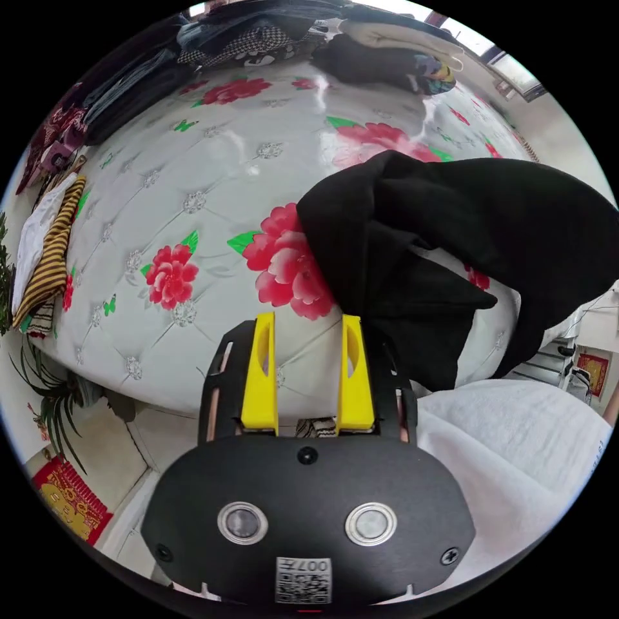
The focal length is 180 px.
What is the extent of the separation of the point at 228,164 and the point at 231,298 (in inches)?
7.07

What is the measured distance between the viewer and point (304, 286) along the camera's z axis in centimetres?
18.6

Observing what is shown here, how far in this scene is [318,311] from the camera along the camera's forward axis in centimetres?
18.6

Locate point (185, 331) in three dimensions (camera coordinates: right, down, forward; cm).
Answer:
(-14.0, 2.0, 17.2)

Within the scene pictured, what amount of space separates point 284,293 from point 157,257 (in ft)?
0.561

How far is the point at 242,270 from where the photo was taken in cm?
18.1

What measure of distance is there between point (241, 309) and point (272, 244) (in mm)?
76

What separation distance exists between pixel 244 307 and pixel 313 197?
0.441 feet

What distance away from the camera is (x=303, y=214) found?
0.175m

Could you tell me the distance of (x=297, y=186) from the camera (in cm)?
18.2

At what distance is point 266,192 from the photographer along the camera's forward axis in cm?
18.0

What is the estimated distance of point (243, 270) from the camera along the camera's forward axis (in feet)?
0.592

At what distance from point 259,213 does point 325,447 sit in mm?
212

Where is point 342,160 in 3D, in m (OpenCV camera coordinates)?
(0.040, -0.200, 0.185)

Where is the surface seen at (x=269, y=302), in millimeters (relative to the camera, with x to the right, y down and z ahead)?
(-43, -11, 182)

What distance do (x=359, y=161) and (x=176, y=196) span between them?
24.6 cm

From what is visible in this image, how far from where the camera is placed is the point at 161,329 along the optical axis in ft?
0.556

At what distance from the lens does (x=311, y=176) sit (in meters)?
0.183
